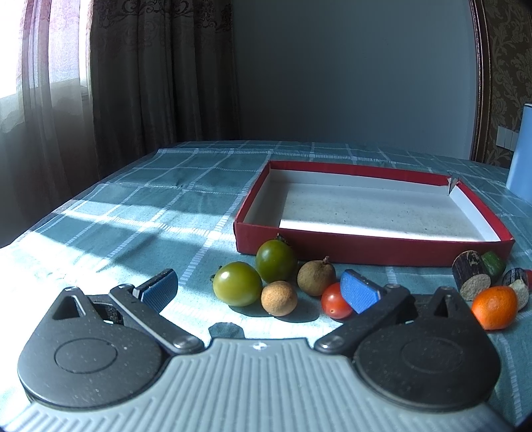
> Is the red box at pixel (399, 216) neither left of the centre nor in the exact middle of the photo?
yes
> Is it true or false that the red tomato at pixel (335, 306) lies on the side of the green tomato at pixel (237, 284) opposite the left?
true
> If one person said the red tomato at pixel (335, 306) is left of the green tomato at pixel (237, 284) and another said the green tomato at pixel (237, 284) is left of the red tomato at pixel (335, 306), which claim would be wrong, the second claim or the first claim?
the first claim
